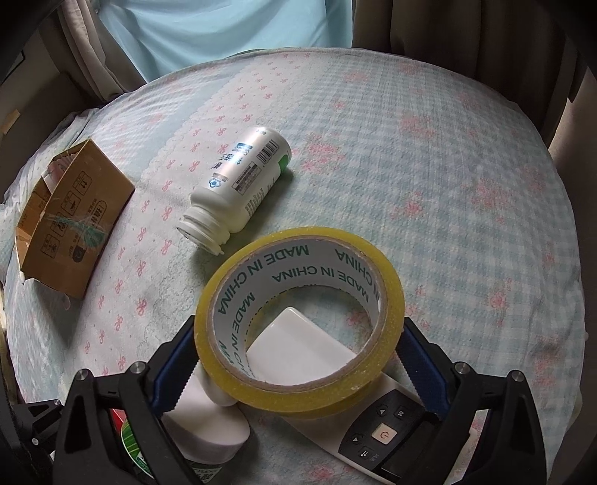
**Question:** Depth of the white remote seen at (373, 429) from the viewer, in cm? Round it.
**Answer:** 9 cm

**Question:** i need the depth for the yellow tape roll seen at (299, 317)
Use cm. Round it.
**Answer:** 13 cm

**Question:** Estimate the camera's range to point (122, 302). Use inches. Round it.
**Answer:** 7 in

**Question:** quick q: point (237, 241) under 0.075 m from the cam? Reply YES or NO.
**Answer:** NO

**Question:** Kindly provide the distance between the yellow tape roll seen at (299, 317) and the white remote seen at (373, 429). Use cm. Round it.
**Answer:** 8 cm

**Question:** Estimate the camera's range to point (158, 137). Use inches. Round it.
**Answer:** 11 in

